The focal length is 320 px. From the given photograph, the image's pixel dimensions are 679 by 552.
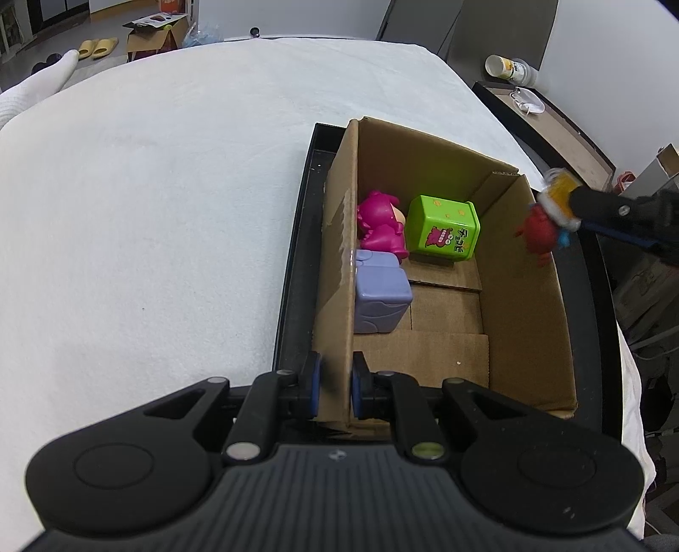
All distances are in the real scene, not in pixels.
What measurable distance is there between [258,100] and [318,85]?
94mm

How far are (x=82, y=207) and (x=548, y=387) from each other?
0.426 meters

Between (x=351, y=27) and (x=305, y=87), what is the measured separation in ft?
4.370

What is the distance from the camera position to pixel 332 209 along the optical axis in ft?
0.685

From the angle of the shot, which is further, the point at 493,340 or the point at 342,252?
the point at 493,340

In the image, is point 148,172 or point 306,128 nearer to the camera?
point 148,172

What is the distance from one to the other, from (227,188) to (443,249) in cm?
20.2

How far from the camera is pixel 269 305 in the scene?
0.783 feet

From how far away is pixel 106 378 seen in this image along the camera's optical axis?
0.183 meters

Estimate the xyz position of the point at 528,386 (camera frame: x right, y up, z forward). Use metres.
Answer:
(0.137, -0.073, 0.187)

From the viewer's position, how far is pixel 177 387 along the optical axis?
0.195m

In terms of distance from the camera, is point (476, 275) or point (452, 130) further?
point (452, 130)

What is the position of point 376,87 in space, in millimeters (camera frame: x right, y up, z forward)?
(60, 293, 407)

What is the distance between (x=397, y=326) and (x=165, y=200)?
9.29 inches

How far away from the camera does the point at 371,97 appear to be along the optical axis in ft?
1.283

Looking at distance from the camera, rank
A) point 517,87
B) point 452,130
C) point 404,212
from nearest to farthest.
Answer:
point 404,212
point 452,130
point 517,87

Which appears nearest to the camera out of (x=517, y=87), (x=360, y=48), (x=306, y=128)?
(x=306, y=128)

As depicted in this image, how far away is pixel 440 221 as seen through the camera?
0.782ft

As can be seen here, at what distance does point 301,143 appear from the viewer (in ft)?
1.051

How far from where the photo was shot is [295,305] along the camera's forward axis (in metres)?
0.239

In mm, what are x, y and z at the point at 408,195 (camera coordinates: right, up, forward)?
(63, 78, 266)

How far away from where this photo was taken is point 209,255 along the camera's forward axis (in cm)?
24.5

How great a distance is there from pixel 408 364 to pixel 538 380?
10.0 cm
